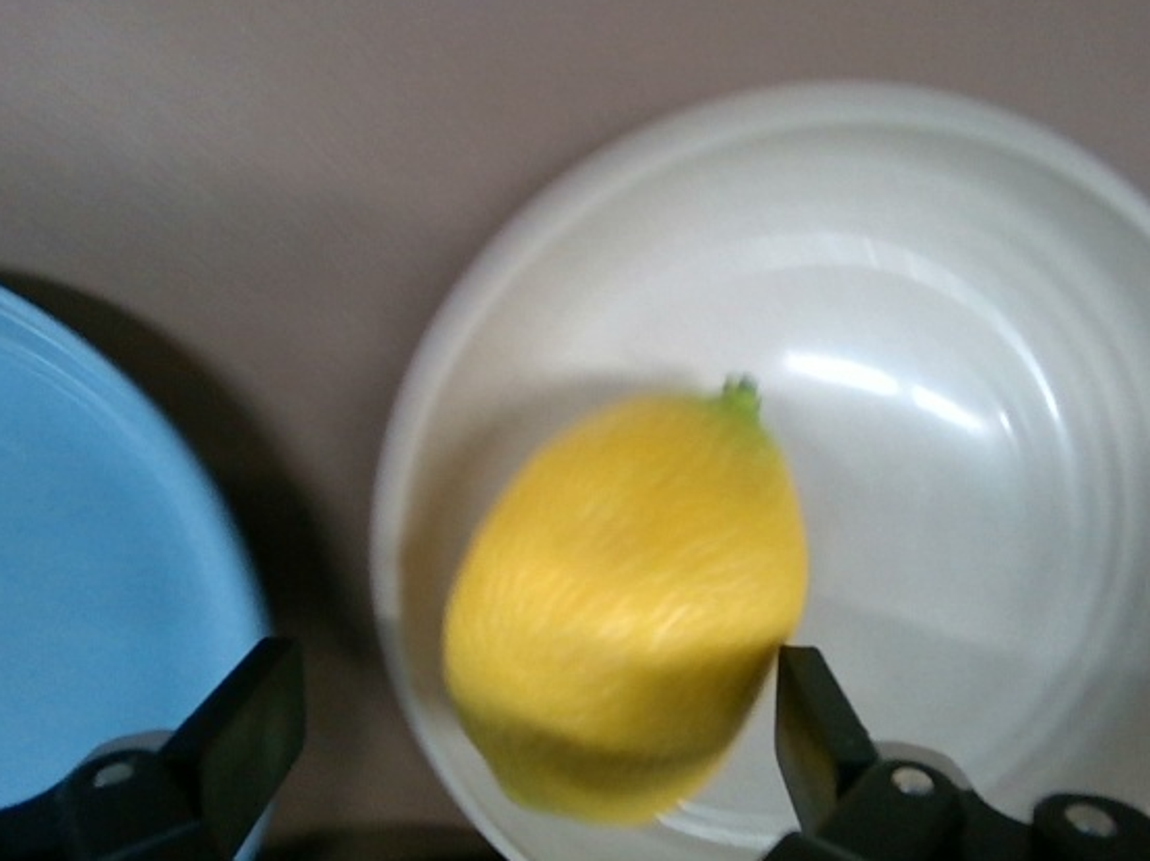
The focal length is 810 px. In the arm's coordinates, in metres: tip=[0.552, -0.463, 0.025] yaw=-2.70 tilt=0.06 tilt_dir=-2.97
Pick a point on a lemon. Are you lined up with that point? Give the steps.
Lemon: at (630, 590)
Where the gripper would land: (541, 684)
Offset right in the picture ≈ 0.016 m
Offset up in the picture ≈ 0.028 m
Picture right, in the arm's axes = (cos(yaw), sin(yaw)) = (cos(-2.70), sin(-2.70)) = (-0.904, -0.427)
Picture up, in the arm's axes = (-sin(yaw), cos(yaw)) = (0.427, -0.904)
Move = offset right × picture right + offset up × picture up = 0.016 × (-0.904, -0.427) + 0.028 × (0.427, -0.904) = (-0.003, -0.032) m
Target = tip + move = (0.552, -0.463) + (-0.003, -0.032) = (0.549, -0.495) m
Distance to move = √((-0.003)² + (-0.032)²) = 0.032 m
Lined up (within 0.02 m)? 0.032 ≥ 0.02, so no
